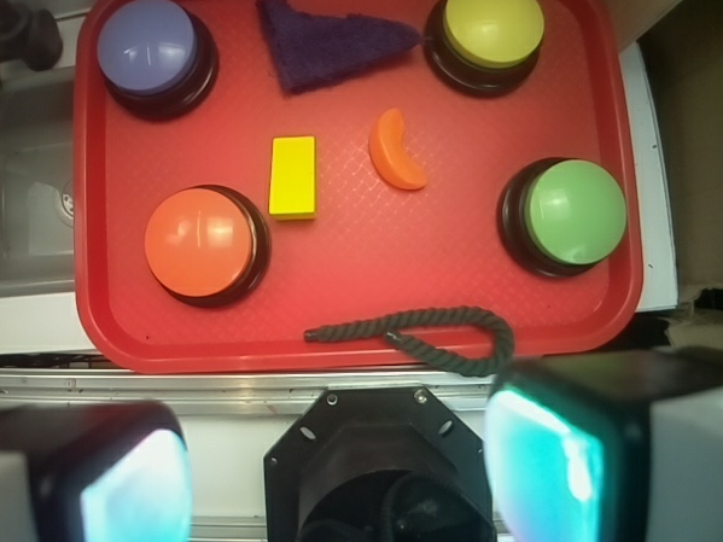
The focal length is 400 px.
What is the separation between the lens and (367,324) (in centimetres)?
28.5

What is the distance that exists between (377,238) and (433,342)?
8.5cm

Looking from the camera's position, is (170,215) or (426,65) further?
(426,65)

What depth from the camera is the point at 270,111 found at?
0.964 ft

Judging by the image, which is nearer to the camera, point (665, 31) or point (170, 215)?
point (170, 215)

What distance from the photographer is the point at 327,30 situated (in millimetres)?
285

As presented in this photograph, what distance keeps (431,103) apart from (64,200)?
0.289 metres

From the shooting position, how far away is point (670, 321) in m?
0.310

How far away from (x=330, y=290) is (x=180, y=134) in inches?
6.35

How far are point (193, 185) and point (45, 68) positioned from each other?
165mm

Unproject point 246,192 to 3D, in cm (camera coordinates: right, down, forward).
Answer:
(-8.4, -5.8, 28.9)

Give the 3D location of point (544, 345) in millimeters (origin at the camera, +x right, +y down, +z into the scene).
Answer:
(133, 54, 289)

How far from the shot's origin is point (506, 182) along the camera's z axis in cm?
30.2

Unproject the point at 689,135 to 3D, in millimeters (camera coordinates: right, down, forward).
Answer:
(258, -106, 300)

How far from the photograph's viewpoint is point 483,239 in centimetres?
29.8

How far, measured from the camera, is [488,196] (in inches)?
11.83

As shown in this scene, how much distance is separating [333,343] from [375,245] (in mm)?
77

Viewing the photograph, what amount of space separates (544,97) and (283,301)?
25.4cm

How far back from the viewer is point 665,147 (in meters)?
0.318

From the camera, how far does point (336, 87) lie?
0.298 m
